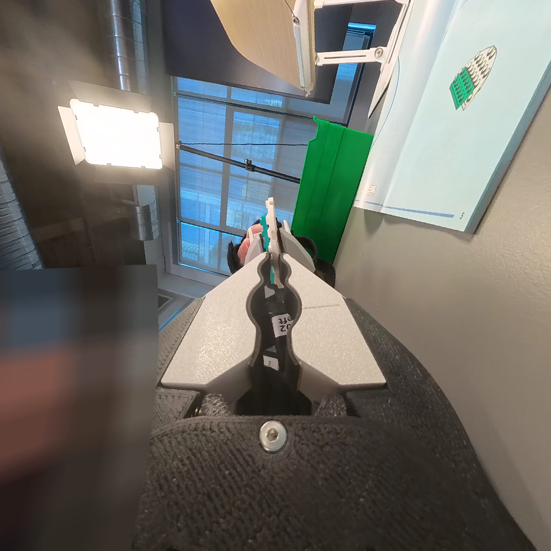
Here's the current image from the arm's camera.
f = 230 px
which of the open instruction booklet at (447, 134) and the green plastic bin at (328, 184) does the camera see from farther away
The green plastic bin.
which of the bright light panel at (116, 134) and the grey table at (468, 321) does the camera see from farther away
The bright light panel.
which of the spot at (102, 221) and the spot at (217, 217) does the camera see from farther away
The spot at (217, 217).
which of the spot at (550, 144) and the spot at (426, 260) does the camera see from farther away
The spot at (426, 260).
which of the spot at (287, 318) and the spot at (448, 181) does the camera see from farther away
The spot at (287, 318).
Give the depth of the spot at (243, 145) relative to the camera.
2666 mm.
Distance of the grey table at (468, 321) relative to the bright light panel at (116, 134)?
1195 mm.
